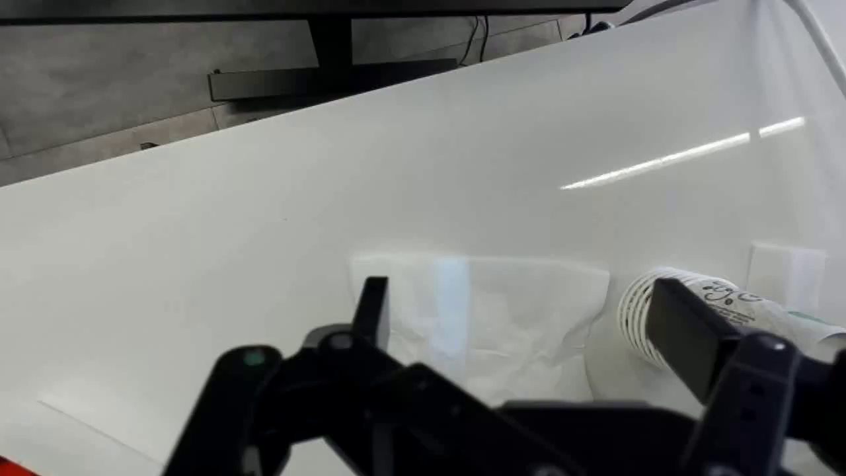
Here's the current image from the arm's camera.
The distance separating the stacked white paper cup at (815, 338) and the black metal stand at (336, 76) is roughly 105.8 centimetres.
